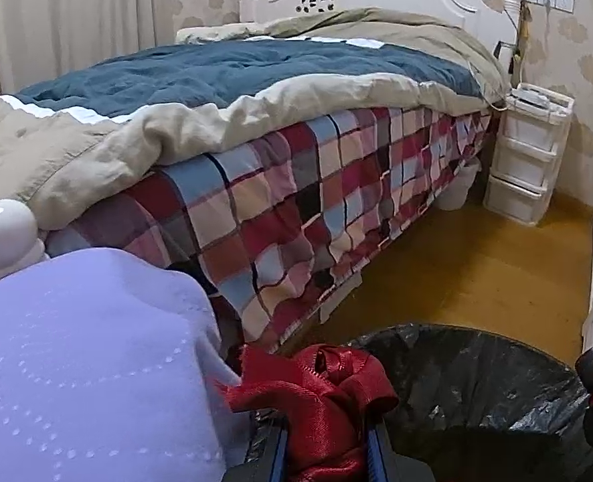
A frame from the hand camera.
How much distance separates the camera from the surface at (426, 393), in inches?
Roughly 11.2 in

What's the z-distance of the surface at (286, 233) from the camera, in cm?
Roughly 63.3 cm

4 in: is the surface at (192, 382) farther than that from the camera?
Yes

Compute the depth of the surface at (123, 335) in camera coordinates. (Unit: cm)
Roughly 19.9 cm

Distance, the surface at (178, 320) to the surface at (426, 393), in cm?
Roughly 19.2 cm

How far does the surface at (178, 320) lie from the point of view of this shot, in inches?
Roughly 8.7 in

